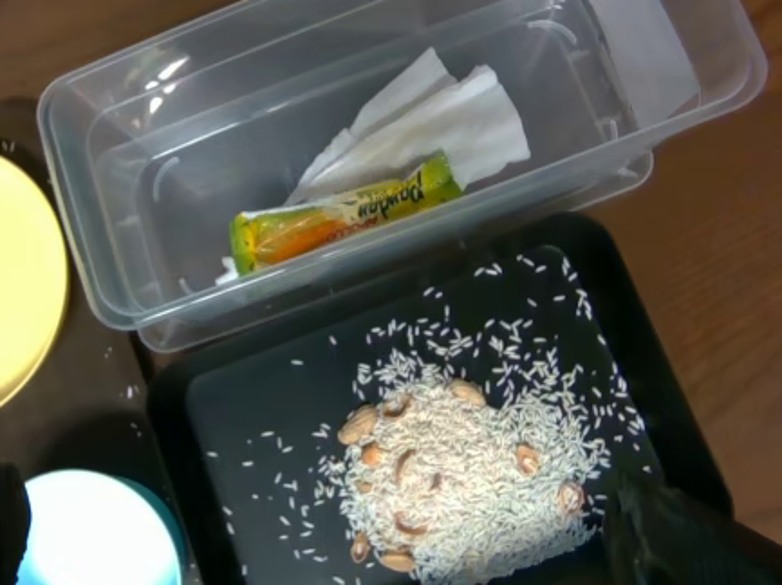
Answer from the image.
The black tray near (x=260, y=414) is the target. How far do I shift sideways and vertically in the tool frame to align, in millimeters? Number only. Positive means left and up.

[30, -136]

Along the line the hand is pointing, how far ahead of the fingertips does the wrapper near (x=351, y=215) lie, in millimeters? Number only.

251

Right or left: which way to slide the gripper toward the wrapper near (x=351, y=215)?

right

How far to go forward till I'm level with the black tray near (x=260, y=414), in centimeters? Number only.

22.1

